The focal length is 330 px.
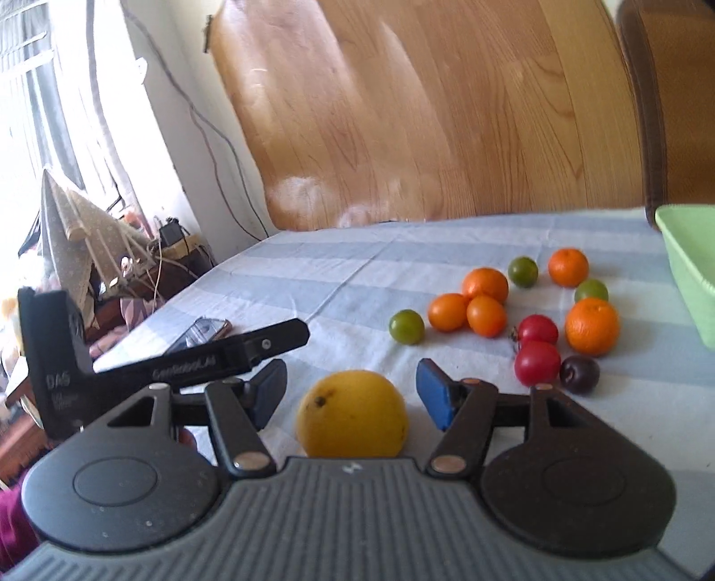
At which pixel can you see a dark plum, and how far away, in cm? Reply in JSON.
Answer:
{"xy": [579, 375], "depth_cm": 15.2}

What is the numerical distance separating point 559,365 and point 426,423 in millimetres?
89

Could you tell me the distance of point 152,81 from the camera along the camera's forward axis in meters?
0.610

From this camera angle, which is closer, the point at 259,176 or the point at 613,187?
the point at 613,187

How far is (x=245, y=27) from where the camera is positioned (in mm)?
508

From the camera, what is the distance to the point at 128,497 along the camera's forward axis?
3.9 cm

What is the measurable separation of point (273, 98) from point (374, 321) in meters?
0.542

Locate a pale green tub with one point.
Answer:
[688, 263]

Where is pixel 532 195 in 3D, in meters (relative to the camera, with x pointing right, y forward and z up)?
(0.267, 0.420, 0.133)

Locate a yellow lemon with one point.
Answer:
(351, 413)

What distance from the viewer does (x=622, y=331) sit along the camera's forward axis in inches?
7.07

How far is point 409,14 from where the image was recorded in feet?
1.184

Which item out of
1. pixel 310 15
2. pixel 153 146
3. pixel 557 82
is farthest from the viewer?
pixel 153 146

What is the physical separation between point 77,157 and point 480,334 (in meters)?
2.090

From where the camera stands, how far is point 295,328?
7.32 inches

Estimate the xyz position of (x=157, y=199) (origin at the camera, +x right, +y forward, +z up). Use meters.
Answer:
(-0.553, 0.826, 0.253)

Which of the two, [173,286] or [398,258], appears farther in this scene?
[173,286]

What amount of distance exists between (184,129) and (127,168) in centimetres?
33.3

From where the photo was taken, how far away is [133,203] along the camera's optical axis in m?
0.902

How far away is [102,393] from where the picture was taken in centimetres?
12.8
